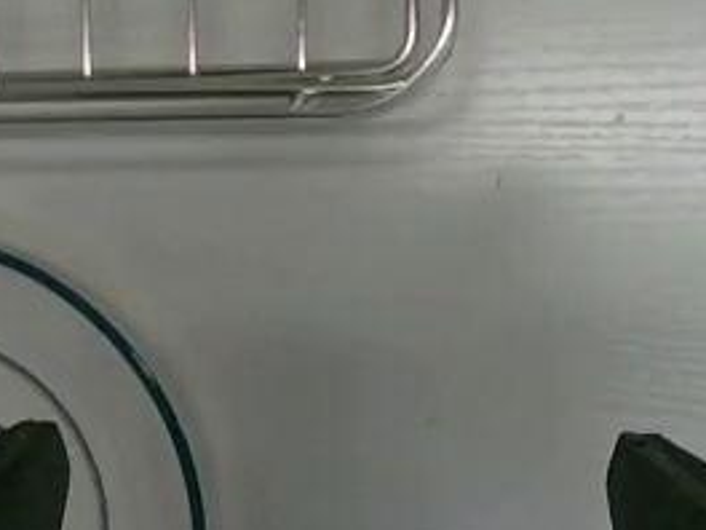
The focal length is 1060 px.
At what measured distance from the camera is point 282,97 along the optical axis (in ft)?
1.001

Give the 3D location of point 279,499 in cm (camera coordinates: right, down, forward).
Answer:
(-2.2, 7.1, 31.5)

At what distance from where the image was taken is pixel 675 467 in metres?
0.123

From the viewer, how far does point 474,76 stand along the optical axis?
298 millimetres

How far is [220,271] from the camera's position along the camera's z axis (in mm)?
312

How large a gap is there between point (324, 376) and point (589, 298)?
0.080 metres

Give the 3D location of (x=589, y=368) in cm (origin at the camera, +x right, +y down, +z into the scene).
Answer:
(6.7, 2.9, 30.0)

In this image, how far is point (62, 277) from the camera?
0.318 m

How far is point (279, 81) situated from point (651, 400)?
0.140 metres

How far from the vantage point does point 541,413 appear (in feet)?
0.992

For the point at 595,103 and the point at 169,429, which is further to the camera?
the point at 169,429

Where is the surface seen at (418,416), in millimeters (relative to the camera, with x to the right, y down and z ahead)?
(19, 44, 307)

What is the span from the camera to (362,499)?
12.26 inches

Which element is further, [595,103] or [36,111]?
[36,111]

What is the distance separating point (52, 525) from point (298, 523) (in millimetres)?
181

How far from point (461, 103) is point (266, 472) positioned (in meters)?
0.123

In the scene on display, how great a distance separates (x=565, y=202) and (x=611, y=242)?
0.67 inches

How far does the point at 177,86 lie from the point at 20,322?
8.7 cm

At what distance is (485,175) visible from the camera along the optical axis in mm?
299

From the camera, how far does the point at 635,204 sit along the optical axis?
295 mm
